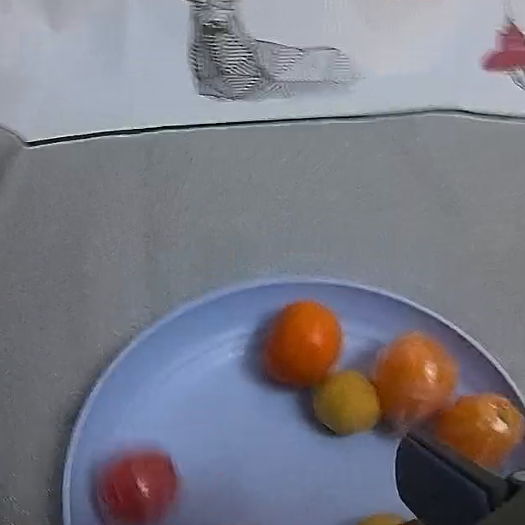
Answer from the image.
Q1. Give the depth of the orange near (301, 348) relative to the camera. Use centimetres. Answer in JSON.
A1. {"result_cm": 25.6}

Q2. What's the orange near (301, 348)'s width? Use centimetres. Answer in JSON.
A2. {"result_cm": 3.2}

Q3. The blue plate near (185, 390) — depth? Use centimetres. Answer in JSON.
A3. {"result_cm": 26.3}

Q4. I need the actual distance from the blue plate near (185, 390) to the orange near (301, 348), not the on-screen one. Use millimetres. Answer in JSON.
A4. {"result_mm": 52}

